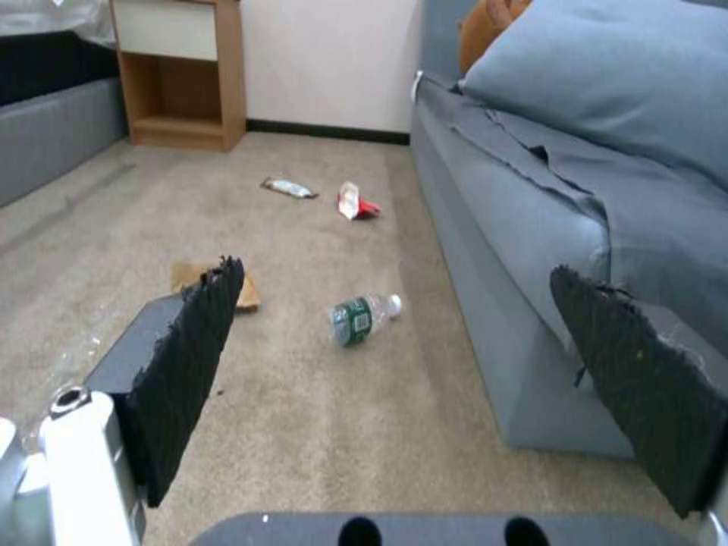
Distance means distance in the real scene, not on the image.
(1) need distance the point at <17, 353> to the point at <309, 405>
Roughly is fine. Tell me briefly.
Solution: Best guess: 528 millimeters.
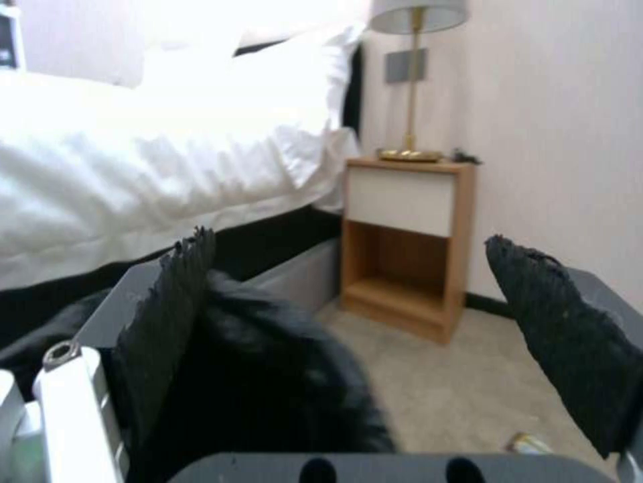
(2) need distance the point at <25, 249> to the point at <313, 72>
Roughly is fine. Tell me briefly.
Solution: Best guess: 1056 millimeters.
